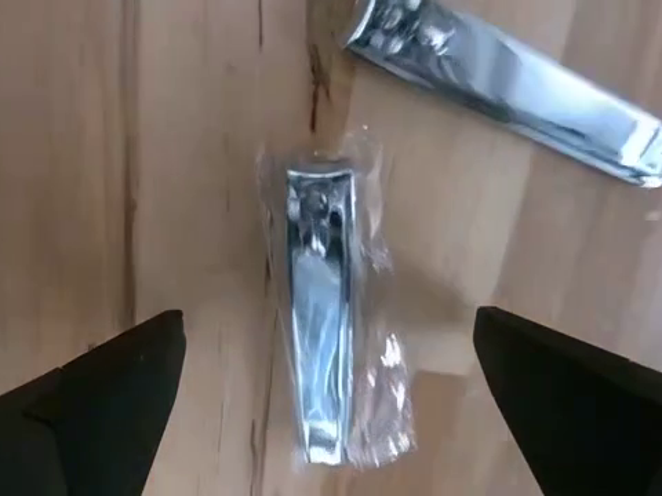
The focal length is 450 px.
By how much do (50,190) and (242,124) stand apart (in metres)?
0.048

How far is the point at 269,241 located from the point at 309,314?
0.020 meters

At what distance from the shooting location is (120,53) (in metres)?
0.095

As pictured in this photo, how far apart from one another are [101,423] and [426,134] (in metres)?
0.087

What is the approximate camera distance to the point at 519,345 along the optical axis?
9.2 cm

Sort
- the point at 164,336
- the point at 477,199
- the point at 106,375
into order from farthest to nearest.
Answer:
the point at 477,199, the point at 164,336, the point at 106,375

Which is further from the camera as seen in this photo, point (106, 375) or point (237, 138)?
point (237, 138)

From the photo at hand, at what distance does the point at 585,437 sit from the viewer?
0.076 meters

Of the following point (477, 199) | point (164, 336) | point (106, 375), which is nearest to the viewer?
point (106, 375)

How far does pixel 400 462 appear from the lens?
0.126 m

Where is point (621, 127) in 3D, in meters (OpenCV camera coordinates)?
(0.065, -0.027, 0.104)

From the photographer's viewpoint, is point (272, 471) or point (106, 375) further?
point (272, 471)

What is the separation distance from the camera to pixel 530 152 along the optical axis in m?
0.108

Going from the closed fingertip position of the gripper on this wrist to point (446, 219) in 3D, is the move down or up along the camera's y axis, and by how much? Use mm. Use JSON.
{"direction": "up", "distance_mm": 25}

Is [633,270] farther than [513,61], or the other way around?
[633,270]

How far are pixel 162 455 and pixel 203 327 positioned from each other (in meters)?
0.041

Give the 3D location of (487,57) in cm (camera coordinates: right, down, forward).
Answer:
(3.2, -4.0, 9.5)

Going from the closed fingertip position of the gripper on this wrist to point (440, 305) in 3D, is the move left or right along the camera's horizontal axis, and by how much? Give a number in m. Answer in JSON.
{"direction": "right", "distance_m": 0.026}

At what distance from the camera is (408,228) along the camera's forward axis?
4.33 inches

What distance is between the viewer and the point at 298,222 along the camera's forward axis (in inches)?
3.91

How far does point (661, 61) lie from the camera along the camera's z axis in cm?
10.5

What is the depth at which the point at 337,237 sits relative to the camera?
10.0cm

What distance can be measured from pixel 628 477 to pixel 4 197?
0.133m

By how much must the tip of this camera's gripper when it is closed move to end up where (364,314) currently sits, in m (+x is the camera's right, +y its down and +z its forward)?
(0.006, -0.002, 0.003)

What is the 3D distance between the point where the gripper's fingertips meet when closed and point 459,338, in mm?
33

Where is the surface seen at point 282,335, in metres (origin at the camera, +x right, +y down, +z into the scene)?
(-0.013, 0.022, 0.114)

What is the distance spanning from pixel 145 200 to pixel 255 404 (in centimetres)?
6.1
